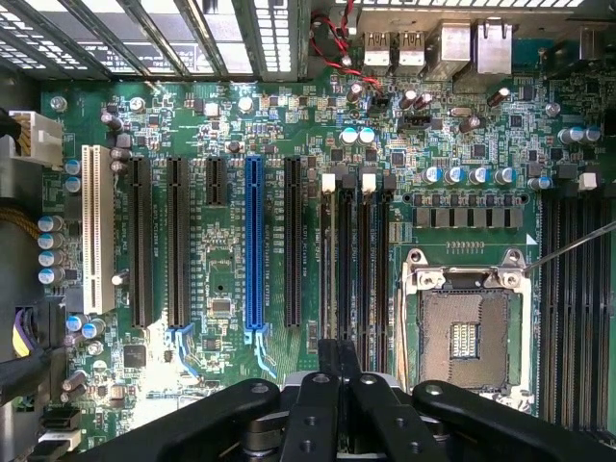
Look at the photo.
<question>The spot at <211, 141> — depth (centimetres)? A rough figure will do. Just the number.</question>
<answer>21</answer>
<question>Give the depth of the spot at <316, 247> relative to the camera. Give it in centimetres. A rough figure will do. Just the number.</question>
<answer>21</answer>
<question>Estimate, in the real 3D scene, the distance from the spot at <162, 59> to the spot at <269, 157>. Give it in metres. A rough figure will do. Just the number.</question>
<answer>0.07</answer>
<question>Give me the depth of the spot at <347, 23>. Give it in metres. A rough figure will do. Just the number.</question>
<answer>0.18</answer>
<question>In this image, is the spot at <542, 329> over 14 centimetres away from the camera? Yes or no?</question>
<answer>Yes.</answer>
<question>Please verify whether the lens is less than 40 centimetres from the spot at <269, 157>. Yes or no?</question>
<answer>Yes.</answer>
